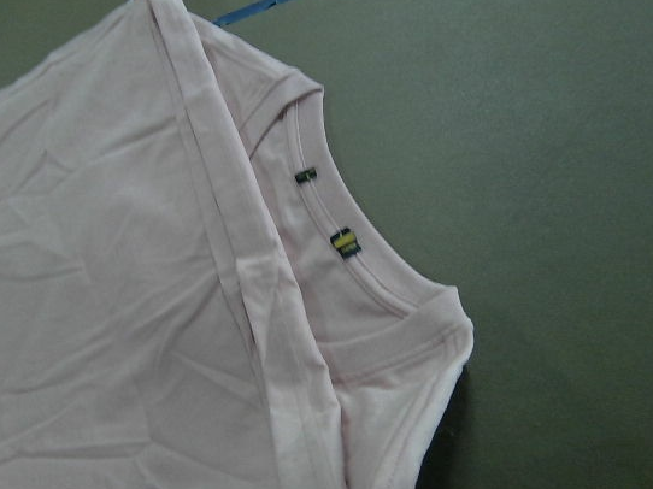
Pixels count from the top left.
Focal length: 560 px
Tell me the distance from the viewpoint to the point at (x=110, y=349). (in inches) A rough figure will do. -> 12in
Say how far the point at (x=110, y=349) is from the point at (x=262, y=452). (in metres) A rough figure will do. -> 0.10m
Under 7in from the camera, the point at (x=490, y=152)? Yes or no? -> no
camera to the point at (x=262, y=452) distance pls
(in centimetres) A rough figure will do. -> 26cm
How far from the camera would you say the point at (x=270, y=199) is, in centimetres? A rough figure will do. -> 31cm
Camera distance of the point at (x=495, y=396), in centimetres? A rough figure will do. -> 25cm
